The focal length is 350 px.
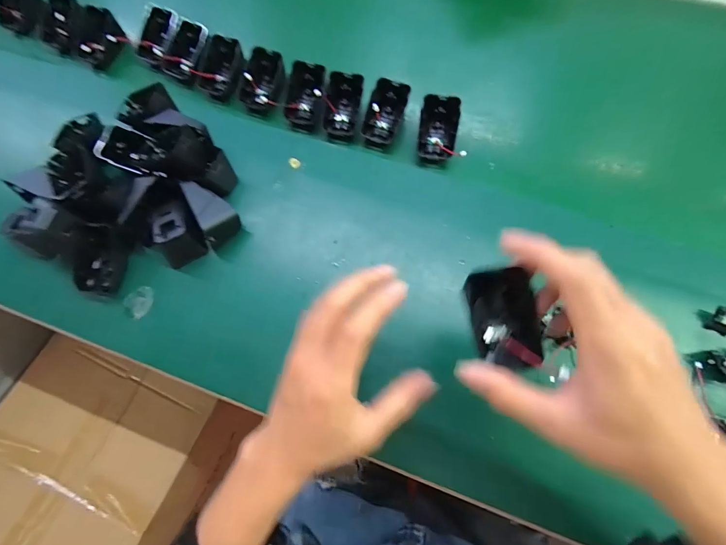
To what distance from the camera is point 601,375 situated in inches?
7.10

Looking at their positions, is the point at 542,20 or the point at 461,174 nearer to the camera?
the point at 461,174

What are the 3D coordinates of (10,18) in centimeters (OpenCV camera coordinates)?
(-47.8, -34.5, 47.9)

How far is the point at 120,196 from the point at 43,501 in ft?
1.98

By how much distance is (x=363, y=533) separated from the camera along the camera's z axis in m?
0.38

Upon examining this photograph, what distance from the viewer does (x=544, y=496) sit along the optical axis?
1.004 feet

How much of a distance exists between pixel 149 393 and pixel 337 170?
55.6 centimetres

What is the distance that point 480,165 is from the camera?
41.1 centimetres

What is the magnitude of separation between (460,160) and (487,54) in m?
0.52

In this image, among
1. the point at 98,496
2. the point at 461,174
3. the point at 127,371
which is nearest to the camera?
the point at 461,174

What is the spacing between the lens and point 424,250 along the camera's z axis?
0.36 m

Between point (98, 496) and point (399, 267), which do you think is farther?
point (98, 496)

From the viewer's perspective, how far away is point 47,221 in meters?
0.32

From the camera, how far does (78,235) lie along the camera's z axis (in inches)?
13.72

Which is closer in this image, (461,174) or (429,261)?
(429,261)

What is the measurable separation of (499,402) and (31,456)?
81.8 centimetres

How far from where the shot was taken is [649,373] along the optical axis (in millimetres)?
173

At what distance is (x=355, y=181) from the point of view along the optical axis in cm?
40.5

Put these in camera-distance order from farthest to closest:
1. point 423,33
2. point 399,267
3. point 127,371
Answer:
point 423,33
point 127,371
point 399,267

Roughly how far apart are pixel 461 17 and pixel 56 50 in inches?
27.94

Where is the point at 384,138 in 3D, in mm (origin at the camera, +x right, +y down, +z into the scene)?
(26, -160, 418)

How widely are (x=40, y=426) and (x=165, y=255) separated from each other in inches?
21.54

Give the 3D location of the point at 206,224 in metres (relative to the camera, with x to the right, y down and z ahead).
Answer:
(-0.152, -0.047, 0.341)
